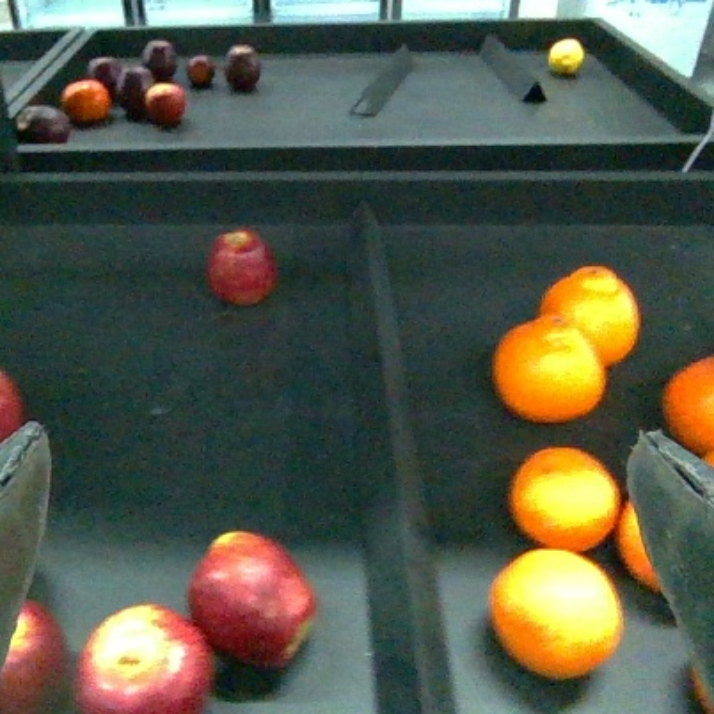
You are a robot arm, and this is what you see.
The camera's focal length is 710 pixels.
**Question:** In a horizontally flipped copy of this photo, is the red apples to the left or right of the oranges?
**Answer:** right

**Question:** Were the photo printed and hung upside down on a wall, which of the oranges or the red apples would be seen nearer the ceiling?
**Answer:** the red apples

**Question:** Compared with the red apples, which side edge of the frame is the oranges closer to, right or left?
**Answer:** right

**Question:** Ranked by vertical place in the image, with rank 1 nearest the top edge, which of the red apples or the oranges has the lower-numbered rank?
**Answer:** the oranges

